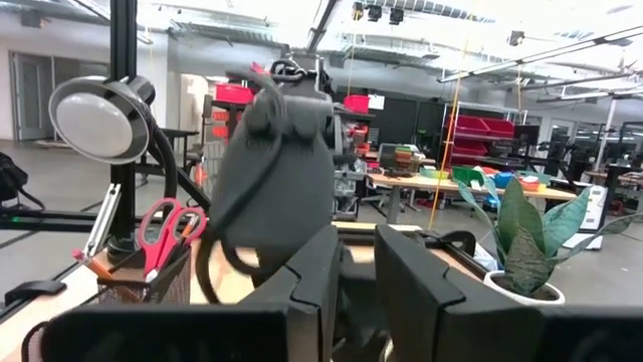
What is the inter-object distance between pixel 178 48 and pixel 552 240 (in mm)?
5254

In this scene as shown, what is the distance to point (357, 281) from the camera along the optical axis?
20.5cm

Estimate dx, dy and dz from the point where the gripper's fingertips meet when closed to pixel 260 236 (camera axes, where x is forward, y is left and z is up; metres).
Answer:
(0.044, 0.040, -0.007)

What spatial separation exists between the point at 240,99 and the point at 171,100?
2.865 meters

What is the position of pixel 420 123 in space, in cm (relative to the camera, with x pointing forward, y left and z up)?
(484.2, -145.8, 89.1)

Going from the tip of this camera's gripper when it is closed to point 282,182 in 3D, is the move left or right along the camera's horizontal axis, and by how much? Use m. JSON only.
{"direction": "left", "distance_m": 0.030}

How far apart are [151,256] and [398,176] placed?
2.365m

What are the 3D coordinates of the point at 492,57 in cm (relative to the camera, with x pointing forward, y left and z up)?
(483.6, -255.5, 187.9)

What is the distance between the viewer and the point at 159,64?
4.622m

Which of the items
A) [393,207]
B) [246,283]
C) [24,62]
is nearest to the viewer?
[246,283]

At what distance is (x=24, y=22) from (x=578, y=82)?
802.1 cm

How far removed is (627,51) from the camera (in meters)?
4.488

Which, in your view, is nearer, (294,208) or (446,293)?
(446,293)

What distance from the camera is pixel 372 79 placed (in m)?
5.027

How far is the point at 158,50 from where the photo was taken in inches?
181.36

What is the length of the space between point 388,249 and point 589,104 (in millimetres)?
6219

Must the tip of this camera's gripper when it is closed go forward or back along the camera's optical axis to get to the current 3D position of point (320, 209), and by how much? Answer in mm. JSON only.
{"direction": "forward", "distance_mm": 49}

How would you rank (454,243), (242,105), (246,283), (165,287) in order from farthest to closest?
(242,105) > (454,243) > (246,283) > (165,287)

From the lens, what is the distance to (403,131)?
4818 mm

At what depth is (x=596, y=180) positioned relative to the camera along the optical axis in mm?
3613

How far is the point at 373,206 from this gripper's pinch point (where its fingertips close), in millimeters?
3881

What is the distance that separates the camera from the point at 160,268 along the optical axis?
1.172 feet

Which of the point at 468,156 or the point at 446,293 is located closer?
the point at 446,293

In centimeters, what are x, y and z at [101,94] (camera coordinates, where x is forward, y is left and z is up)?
(42.4, 29.2, 11.7)

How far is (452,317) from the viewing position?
0.181 ft

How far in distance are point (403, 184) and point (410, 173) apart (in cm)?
39.1
